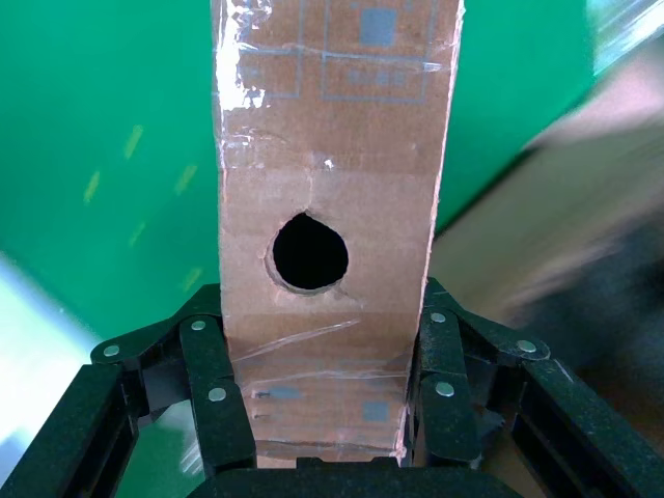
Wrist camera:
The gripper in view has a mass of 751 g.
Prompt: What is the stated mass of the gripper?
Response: 751 g

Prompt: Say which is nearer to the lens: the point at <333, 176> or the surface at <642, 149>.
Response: the point at <333, 176>

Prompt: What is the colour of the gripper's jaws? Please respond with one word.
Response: Black

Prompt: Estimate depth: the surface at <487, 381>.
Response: 11.5 cm

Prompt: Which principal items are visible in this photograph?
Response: A holed cardboard piece, gripper, green surface

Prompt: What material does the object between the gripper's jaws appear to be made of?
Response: Cardboard

